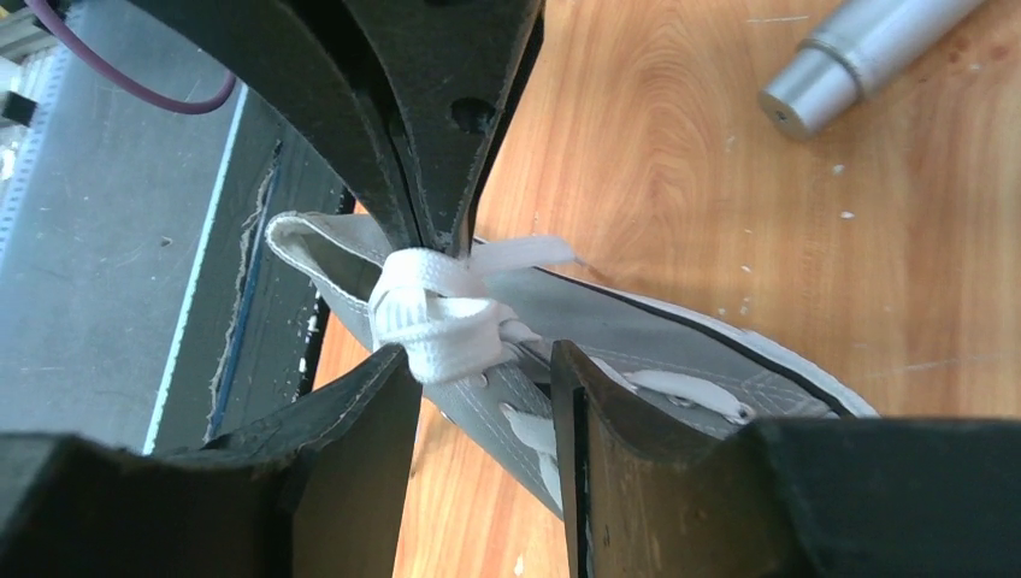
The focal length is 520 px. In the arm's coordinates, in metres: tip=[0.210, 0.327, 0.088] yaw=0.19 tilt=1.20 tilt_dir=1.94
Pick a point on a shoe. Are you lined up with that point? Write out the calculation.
Shoe: pixel (703, 367)
Going straight down, the gripper lands at: (484, 348)
Offset right in the picture ≈ 0.055 m
Offset up in the picture ≈ -0.004 m
Picture right, in the arm's axes = (cos(yaw), sin(yaw)) = (cos(0.19), sin(0.19)) = (0.982, 0.189)
Picture up, in the arm's axes = (-sin(yaw), cos(yaw)) = (-0.189, 0.982)
Move = offset right · picture right + offset up · picture up = 0.055 · (0.982, 0.189) + (-0.004) · (-0.189, 0.982) = (0.055, 0.006) m
Goal = tip + move = (0.210, 0.327) + (0.055, 0.006) = (0.265, 0.333) m
Distance to move = √(0.055² + 0.006²) = 0.055 m
Lined up (within 0.02 m)? 0.055 ≥ 0.02, so no
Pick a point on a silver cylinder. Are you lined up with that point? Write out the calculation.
Silver cylinder: pixel (869, 39)
Going straight down, the gripper lands at: (484, 348)
Offset right in the picture ≈ 0.118 m
Offset up in the picture ≈ 0.099 m
Picture right, in the arm's axes = (cos(yaw), sin(yaw)) = (cos(0.19), sin(0.19)) = (0.982, 0.189)
Picture up, in the arm's axes = (-sin(yaw), cos(yaw)) = (-0.189, 0.982)
Move = offset right · picture right + offset up · picture up = 0.118 · (0.982, 0.189) + 0.099 · (-0.189, 0.982) = (0.097, 0.120) m
Goal = tip + move = (0.210, 0.327) + (0.097, 0.120) = (0.307, 0.447) m
Distance to move = √(0.097² + 0.120²) = 0.154 m
Lined up (within 0.02 m)? 0.154 ≥ 0.02, so no
